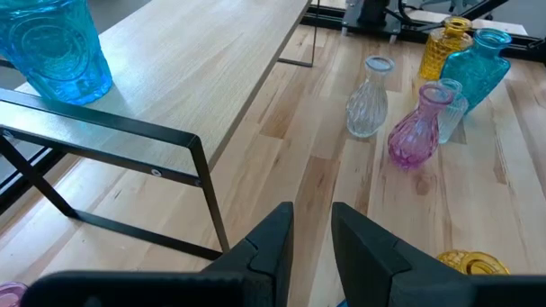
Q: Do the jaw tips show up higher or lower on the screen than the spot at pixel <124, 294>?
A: The jaw tips are higher in the 2D image.
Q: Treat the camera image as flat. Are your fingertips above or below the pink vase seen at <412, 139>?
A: The fingertips appear below the pink vase seen at <412, 139> in the camera image.
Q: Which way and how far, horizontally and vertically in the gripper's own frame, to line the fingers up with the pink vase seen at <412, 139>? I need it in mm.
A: It's 142 millimeters to the right and 39 millimeters down.
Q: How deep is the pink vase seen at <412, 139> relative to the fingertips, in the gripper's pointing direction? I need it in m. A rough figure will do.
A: 0.26 meters or so.
